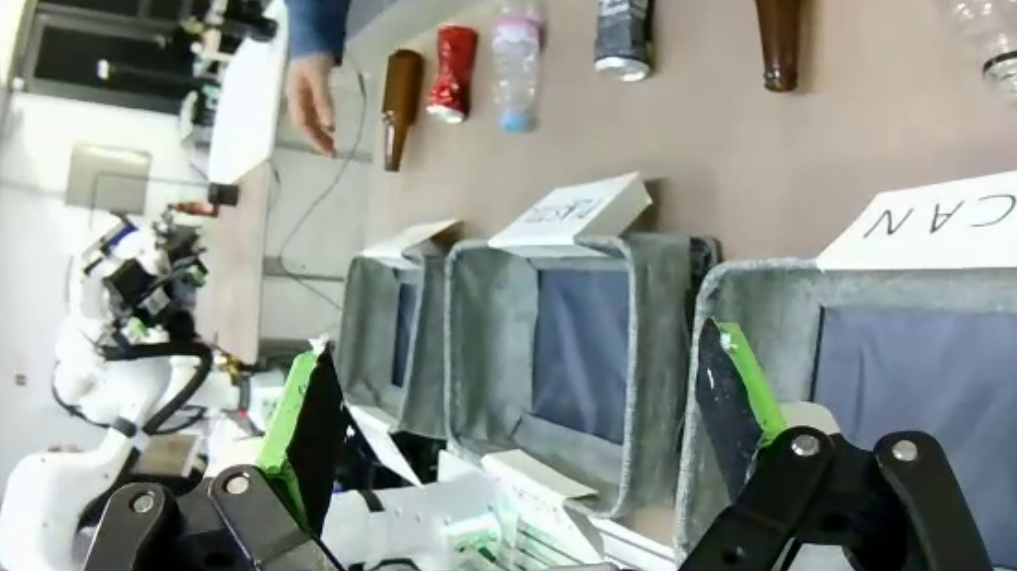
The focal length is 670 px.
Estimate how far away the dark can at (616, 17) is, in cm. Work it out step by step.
Actual size: about 5.1 cm
Opposite edges: (597, 17), (650, 19)
Apparent size = sqrt((650 - 597)^2 + (19 - 17)^2) = 53 px
Distance = focal length * actual size / apparent size = 670 * 5.1 / 53 = 64.5 cm
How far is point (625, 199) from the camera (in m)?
0.544
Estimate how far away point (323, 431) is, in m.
0.132
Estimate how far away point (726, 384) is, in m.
0.126
